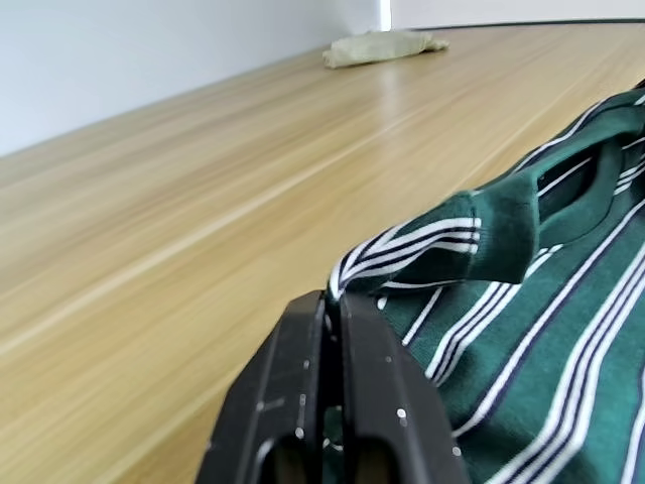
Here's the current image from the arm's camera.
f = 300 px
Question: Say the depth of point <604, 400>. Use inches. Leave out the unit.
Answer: 4

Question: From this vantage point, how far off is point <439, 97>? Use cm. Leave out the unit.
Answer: 38

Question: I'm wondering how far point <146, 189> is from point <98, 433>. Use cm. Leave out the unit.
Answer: 25

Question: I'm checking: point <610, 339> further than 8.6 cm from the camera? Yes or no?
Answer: Yes.

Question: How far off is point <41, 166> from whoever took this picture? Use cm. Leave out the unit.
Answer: 41

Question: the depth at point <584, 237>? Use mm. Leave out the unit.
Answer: 158

